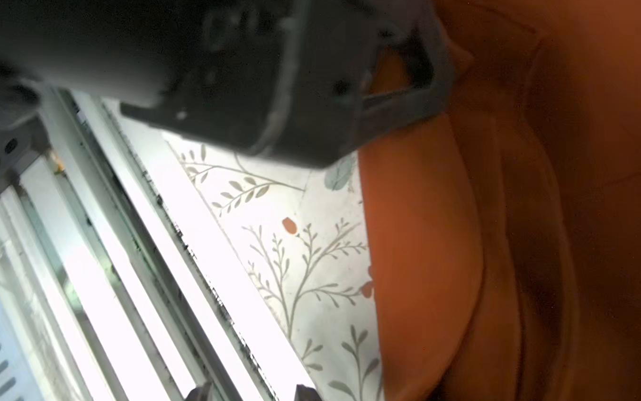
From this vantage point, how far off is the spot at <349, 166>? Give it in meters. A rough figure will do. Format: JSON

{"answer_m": 0.16}

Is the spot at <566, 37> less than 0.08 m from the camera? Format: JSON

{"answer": false}

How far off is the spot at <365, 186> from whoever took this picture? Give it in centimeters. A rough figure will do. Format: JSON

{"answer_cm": 13}

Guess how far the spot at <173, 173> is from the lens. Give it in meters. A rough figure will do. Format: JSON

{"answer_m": 0.17}

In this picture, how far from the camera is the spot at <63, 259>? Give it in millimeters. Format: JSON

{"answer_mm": 164}

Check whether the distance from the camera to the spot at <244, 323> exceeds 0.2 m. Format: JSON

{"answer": false}

